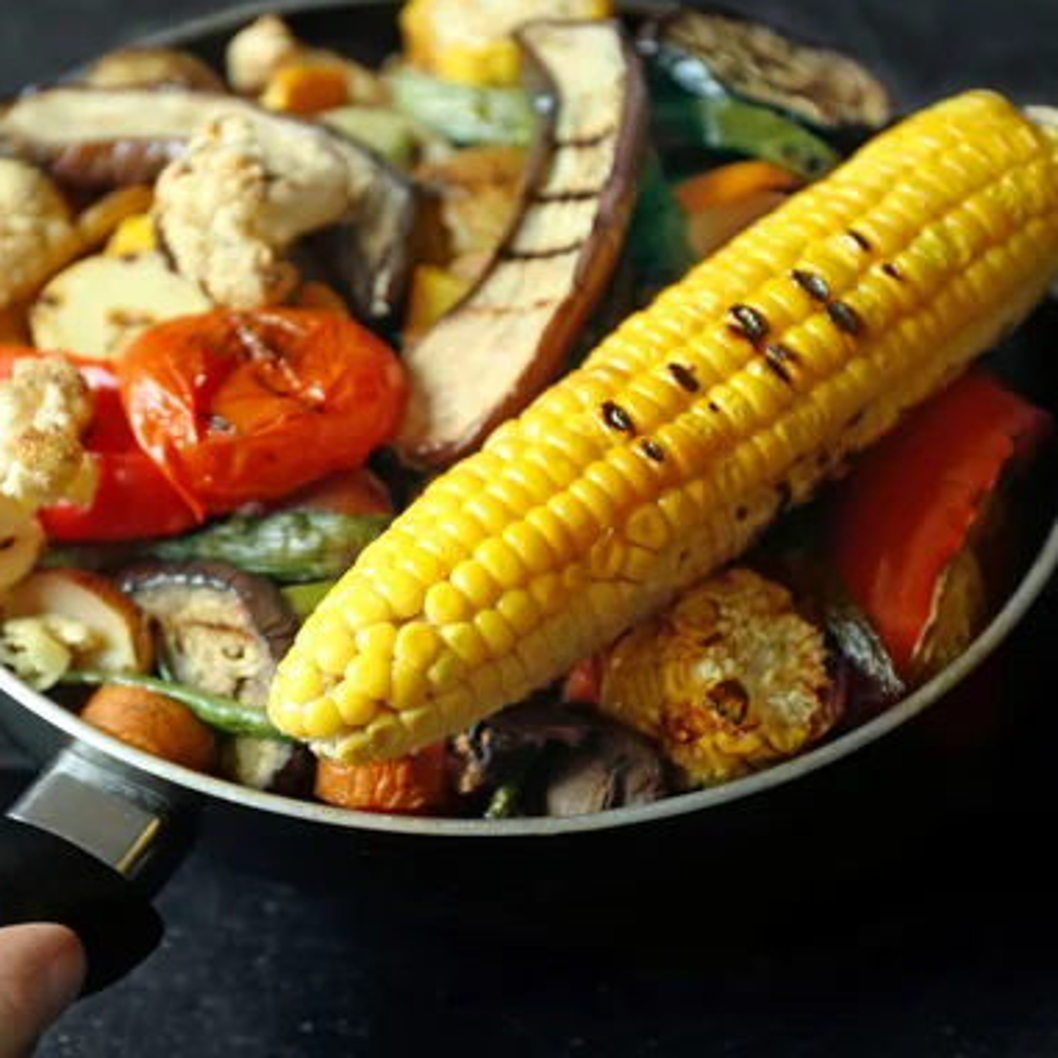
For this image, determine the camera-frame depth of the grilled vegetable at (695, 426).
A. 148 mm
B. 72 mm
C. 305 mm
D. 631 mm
D
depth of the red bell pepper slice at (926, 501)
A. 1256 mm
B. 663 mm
B
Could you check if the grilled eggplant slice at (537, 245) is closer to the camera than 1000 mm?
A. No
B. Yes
B
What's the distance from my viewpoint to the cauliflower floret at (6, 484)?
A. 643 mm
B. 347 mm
A
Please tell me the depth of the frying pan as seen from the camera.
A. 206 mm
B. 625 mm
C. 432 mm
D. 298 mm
B
